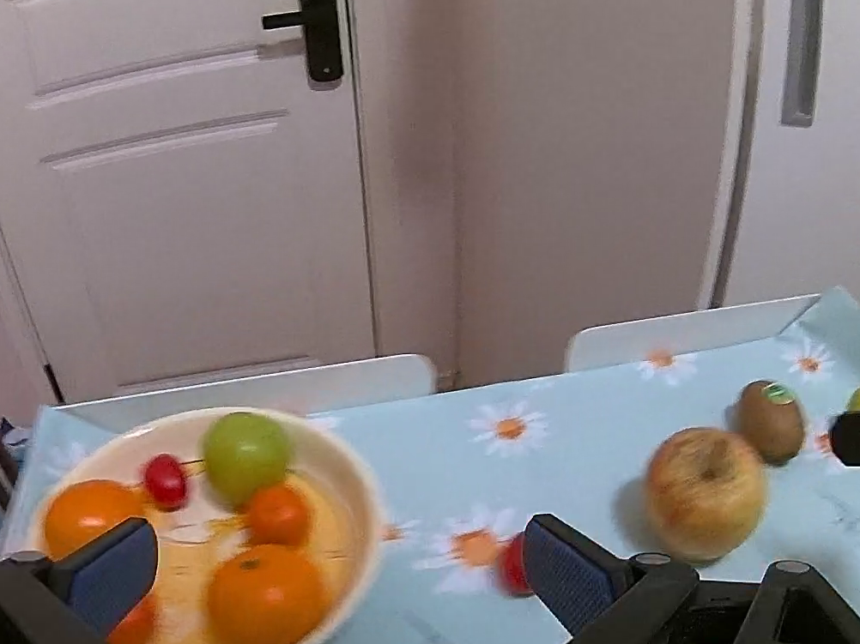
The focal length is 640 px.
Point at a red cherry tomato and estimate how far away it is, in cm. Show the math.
Location: (164, 477)
Edge pixels: (158, 455), (172, 510)
Size in the image = √((172 − 158)² + (510 − 455)²) = 57 px
True size ≈ 3.4 cm
Depth = focal length × true size ÷ size in the image = 640 × 3.4 ÷ 57 = 38.2 cm
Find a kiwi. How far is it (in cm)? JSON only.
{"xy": [769, 419], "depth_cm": 35.3}
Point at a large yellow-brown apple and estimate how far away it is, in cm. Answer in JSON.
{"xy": [707, 481], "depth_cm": 28.7}
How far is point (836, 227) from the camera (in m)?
0.497
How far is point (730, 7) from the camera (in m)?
0.372
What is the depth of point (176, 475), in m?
0.371
